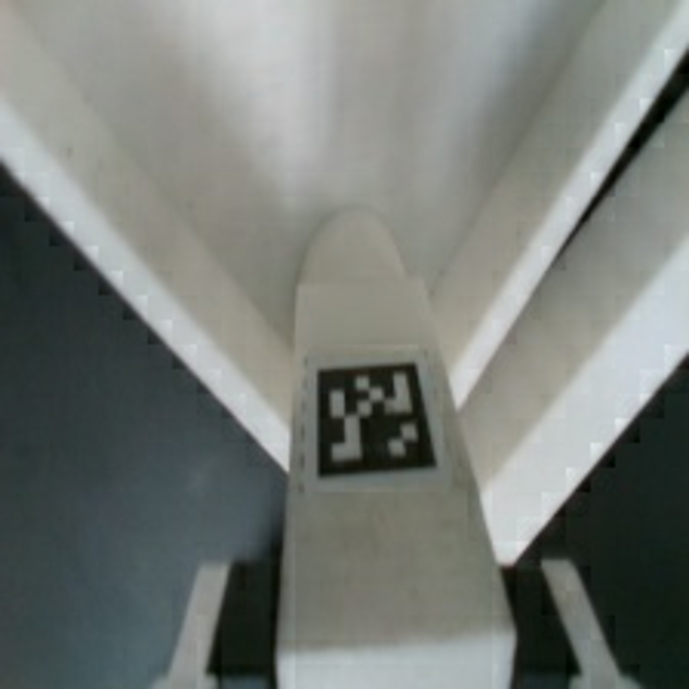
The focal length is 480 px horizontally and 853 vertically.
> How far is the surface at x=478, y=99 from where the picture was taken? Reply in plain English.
From the viewpoint of this photo, the surface at x=478, y=99 is 14.1 cm away.
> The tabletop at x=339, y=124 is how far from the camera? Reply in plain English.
The picture puts the tabletop at x=339, y=124 at a depth of 13.7 cm.
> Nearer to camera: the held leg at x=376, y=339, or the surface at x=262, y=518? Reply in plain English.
Of the held leg at x=376, y=339 and the surface at x=262, y=518, the one in front from the camera's view is the held leg at x=376, y=339.
